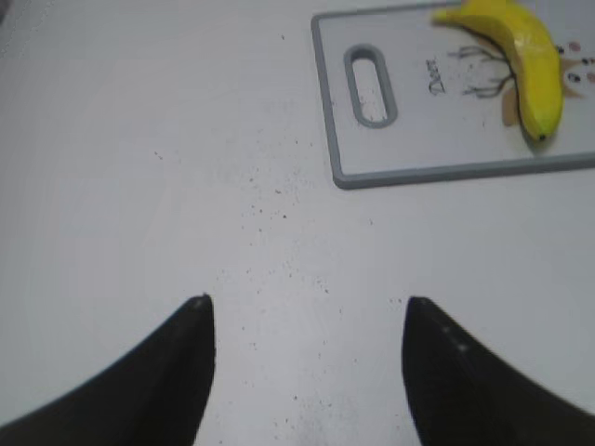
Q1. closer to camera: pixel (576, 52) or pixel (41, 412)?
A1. Pixel (41, 412).

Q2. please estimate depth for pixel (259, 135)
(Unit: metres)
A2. Roughly 0.43 meters.

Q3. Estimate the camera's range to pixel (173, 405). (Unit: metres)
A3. Roughly 0.09 meters.

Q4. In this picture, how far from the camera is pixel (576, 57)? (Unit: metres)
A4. Roughly 0.45 meters.

